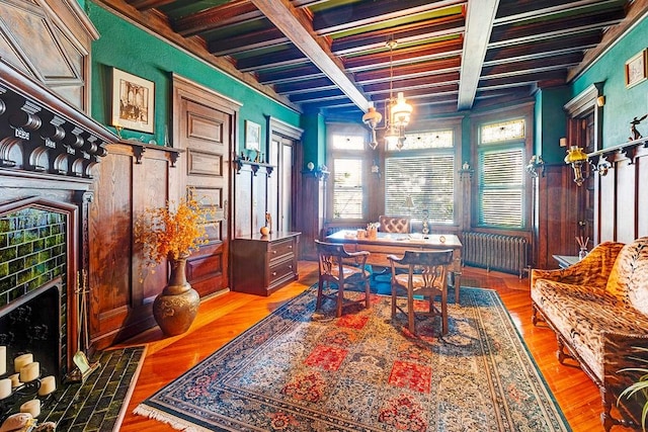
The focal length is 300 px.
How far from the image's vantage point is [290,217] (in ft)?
20.3

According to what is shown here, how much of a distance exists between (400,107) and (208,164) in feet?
8.11

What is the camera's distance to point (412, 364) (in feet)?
7.86

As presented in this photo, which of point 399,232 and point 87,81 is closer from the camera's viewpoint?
point 87,81

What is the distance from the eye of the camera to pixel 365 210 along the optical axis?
21.5 feet

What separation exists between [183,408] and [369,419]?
116 centimetres

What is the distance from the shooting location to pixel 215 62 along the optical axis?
392cm

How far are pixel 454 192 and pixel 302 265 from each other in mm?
3350

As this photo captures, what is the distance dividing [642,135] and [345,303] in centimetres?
341

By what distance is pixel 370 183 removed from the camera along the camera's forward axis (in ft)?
21.5

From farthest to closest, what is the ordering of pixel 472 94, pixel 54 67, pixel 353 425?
pixel 472 94 > pixel 54 67 > pixel 353 425

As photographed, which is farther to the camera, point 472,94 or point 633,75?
point 472,94

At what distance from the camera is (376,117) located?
3.48m

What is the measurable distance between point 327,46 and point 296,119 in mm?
2548

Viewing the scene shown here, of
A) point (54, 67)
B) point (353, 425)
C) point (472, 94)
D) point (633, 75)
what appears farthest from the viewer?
point (472, 94)

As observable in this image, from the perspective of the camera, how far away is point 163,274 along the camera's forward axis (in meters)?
3.31

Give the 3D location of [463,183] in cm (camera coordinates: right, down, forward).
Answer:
(272, -63, 587)

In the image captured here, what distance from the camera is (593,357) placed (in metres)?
1.90

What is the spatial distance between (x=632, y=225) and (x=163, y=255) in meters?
4.59

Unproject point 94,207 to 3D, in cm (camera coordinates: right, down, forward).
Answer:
(-198, -7, 259)

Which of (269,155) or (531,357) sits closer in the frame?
(531,357)

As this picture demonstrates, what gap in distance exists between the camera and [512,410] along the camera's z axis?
1.89 m

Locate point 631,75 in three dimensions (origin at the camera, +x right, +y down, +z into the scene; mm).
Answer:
(3063, -1403, 2996)
